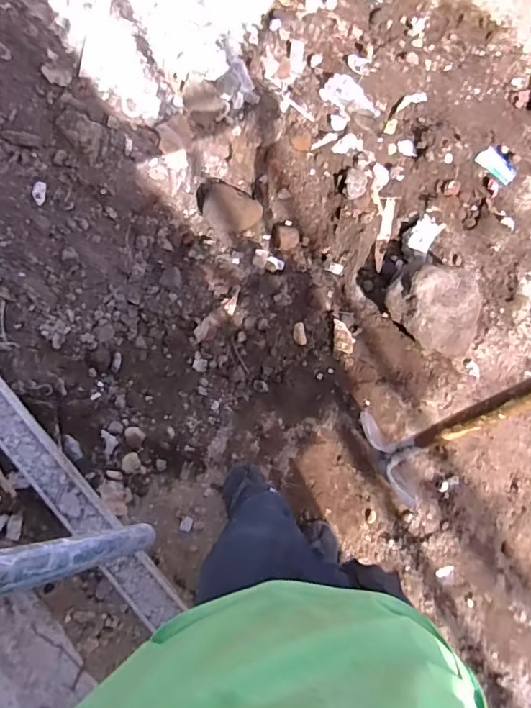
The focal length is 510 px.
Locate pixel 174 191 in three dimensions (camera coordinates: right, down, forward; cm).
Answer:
(-26.0, -46.4, 145.4)

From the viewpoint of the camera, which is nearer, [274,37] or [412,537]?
[412,537]

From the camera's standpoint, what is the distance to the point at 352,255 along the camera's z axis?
1499 mm

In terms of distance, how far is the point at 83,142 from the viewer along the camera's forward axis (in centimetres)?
126.6

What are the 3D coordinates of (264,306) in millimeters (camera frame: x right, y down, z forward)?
(-3, -130, 1407)

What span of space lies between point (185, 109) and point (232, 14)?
0.334 meters

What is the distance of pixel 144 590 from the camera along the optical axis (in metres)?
1.018

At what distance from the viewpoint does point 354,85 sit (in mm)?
1475

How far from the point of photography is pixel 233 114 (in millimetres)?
1395

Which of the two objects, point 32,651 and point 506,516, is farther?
point 506,516

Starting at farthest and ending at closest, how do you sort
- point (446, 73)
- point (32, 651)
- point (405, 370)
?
point (446, 73) → point (405, 370) → point (32, 651)

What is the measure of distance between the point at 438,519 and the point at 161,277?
973 mm

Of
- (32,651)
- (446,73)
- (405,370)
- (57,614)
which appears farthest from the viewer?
(446,73)

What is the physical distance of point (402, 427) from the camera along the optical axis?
1.392 metres

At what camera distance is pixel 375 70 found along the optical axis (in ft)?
4.990

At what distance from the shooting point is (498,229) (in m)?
1.517

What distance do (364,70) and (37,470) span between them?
4.652 feet

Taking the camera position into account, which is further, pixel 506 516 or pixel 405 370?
pixel 405 370

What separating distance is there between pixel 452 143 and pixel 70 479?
1399 millimetres

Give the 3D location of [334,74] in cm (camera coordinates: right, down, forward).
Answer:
(20.2, -82.0, 149.2)

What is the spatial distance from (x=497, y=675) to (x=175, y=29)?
5.822 feet

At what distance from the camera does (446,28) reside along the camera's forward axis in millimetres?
1672

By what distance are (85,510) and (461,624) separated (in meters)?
0.927
